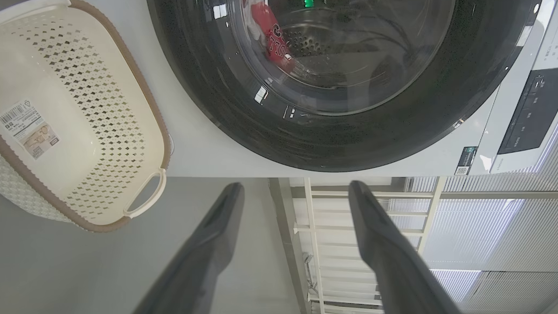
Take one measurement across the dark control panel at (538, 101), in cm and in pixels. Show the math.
Actual span ~ 14.4 cm
Endpoints: (515, 151), (555, 68)
Span in pixels = sqrt((555 - 515)**2 + (151 - 68)**2) = 92 px
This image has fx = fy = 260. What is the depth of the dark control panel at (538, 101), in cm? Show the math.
Distance from the camera = focal length * actual span / span in pixels = 260 * 14.4 / 92 = 40.7 cm
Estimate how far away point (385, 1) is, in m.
0.379
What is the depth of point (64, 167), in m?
0.414
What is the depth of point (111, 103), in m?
0.439
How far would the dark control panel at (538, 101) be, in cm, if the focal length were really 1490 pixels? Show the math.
Distance from the camera = focal length * actual span / span in pixels = 1490 * 14.4 / 92 = 233.2 cm
